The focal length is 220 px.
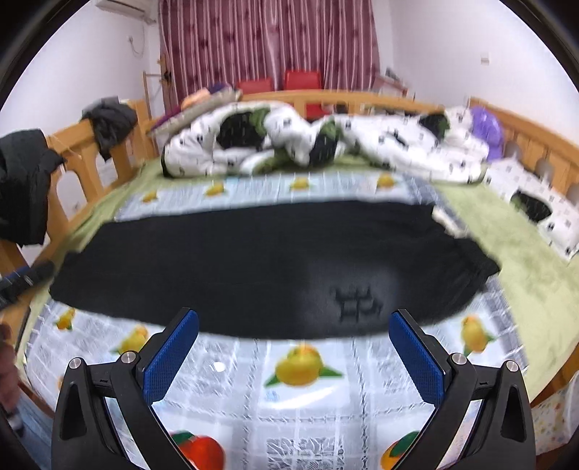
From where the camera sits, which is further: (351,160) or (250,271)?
(351,160)

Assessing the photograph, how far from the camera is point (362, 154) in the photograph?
2.300 feet

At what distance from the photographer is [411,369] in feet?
0.252

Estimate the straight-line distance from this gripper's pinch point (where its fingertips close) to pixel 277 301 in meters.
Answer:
0.166

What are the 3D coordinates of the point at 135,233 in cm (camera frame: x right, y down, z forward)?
(-40.0, -3.2, 46.2)

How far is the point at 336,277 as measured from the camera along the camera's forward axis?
313 mm

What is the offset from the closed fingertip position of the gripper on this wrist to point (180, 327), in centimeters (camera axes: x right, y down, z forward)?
(-5.3, 0.0, -4.2)

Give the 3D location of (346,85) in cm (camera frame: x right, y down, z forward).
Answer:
(56.8, -172.2, 189.1)

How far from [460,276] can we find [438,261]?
0.153 feet

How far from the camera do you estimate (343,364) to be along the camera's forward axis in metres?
0.229

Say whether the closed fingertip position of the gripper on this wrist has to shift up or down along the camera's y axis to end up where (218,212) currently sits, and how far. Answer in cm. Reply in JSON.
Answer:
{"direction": "up", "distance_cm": 11.8}

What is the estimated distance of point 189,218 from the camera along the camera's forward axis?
0.497 m

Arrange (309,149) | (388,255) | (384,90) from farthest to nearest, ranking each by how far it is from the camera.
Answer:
1. (384,90)
2. (309,149)
3. (388,255)

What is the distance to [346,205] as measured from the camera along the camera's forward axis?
0.490 meters

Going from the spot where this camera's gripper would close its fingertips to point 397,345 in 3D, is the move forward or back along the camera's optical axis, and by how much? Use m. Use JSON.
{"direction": "back", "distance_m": 0.035}

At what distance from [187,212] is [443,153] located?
956 millimetres

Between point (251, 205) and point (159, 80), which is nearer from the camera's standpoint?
point (251, 205)

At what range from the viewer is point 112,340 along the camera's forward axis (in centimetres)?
24.4

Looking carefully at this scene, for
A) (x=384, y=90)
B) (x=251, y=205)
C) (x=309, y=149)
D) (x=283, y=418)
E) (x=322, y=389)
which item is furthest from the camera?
(x=384, y=90)

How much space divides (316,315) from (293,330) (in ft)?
0.113

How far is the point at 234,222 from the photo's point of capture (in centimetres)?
47.0

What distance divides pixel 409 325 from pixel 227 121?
2.447 ft

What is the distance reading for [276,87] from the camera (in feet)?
5.980

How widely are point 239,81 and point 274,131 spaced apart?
72.48 inches

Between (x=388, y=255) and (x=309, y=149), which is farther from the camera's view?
(x=309, y=149)

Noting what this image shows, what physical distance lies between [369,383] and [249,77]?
2.479 m

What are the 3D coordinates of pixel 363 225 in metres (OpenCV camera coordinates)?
(0.137, -0.041, 0.427)
